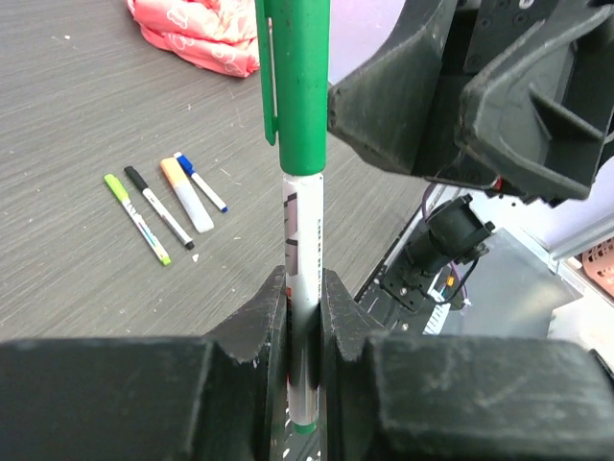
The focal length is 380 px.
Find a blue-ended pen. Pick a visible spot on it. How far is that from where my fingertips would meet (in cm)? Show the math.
Where the fingertips would meet: at (301, 275), depth ~ 14.9 cm
Blue-ended pen: at (182, 158), depth ~ 52.6 cm
Forward = object depth - fingertip depth = 52.6 - 14.9 = 37.7 cm
Right of the fingertips ~ -17.2 cm
Down from the fingertips ~ -12.0 cm
Distance = sqrt(forward**2 + right**2 + down**2) = sqrt(37.7**2 + (-17.2)**2 + (-12.0)**2) = 43.1 cm
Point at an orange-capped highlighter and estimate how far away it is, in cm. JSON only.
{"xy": [201, 220], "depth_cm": 49.0}
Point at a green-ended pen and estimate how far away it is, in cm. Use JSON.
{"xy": [111, 181], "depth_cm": 47.0}
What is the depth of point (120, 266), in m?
0.43
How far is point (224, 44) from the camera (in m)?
0.65
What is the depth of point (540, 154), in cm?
13.2
